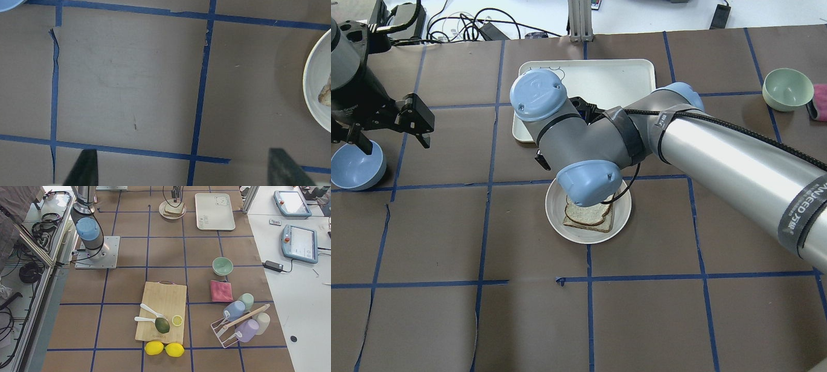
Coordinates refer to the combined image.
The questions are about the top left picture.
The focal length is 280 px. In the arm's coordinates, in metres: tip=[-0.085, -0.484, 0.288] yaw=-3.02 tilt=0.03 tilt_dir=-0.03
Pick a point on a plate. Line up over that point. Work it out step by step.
Plate: pixel (317, 84)
Going straight down, the gripper lands at: (172, 71)
Error right in the picture ≈ 0.229 m
Error up in the picture ≈ -0.026 m
Picture right, in the arm's axes = (cos(yaw), sin(yaw)) = (cos(-3.02), sin(-3.02)) = (-0.993, -0.121)
Picture up, in the arm's axes = (-sin(yaw), cos(yaw)) = (0.121, -0.993)
Move = error right · picture right + error up · picture up = 0.229 · (-0.993, -0.121) + (-0.026) · (0.121, -0.993) = (-0.231, -0.002) m
New position = tip + move = (-0.085, -0.484) + (-0.231, -0.002) = (-0.316, -0.486) m
Length of the move = √((-0.231)² + (-0.002)²) = 0.231 m
Already lined up (within 0.02 m)? 0.231 ≥ 0.02, so no
